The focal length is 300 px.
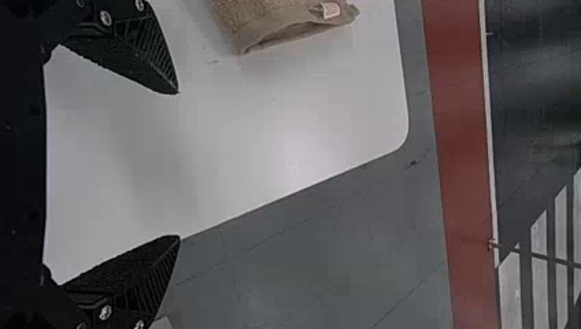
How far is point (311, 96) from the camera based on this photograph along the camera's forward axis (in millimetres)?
317

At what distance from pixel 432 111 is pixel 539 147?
8.085 ft

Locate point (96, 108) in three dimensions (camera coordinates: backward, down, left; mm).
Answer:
(-204, -38, 137)

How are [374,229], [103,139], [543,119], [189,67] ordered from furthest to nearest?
[543,119], [374,229], [189,67], [103,139]

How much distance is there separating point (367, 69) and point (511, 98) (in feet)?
10.77

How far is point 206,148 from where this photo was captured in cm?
25.2

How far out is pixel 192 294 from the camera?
105.3cm

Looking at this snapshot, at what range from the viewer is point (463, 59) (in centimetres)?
225.2

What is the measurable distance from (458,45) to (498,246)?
1819 millimetres

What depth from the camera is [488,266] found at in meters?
2.70

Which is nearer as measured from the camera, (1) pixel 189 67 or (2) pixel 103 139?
(2) pixel 103 139

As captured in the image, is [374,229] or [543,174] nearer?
[374,229]

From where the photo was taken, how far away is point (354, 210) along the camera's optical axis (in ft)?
5.11

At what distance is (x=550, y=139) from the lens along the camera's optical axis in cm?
373.1

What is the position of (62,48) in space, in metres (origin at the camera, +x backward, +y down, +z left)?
(-0.192, -0.074, 0.151)

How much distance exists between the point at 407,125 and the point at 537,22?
4055mm

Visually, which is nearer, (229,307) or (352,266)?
(229,307)

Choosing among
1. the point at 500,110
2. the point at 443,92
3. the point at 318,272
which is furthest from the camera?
the point at 500,110

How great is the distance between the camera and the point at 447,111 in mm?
2119

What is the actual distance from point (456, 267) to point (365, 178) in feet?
4.47

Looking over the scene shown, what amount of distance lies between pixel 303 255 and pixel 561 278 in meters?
4.97

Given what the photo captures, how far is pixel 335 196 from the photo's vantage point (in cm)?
146.4

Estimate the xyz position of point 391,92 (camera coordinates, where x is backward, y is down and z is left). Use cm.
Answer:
(-39.7, -9.5, -12.9)
